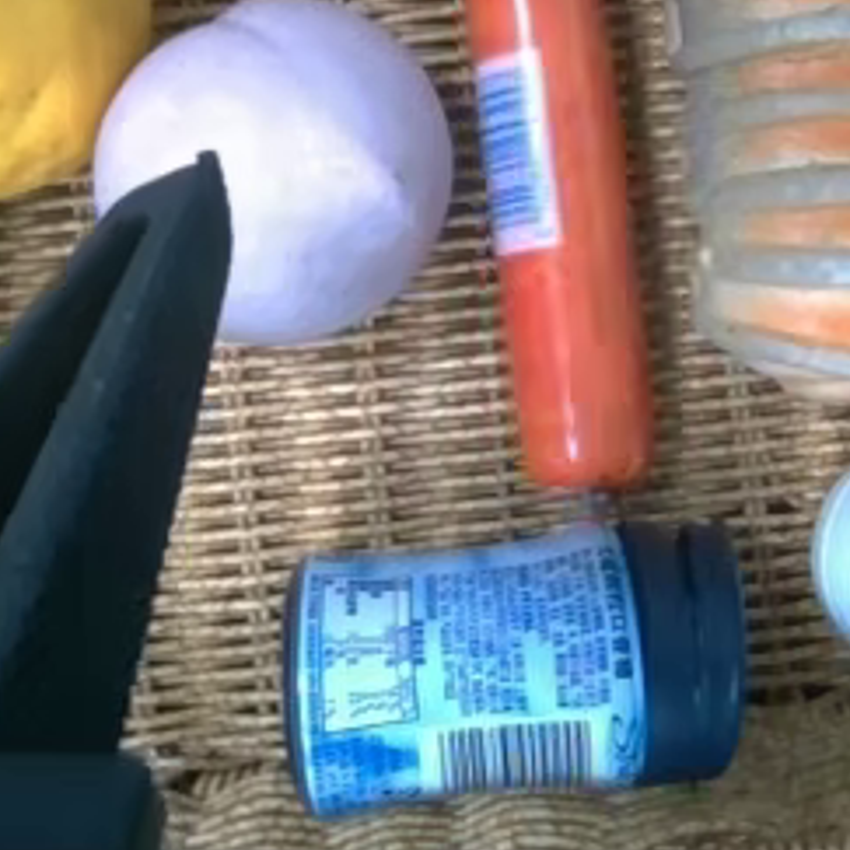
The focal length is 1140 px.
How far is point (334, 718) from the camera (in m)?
0.201
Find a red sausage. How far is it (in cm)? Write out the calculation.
Pixel: (543, 92)
Edges: (476, 93), (612, 77)
Size in pixels = √((612 − 476)² + (93 − 77)²) = 137 px
Physical size ≈ 2.8 cm
Distance = focal length × physical size ÷ size in pixels = 1140 × 2.8 ÷ 137 = 23.3 cm
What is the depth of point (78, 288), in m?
0.112
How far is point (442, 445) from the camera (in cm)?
25.4
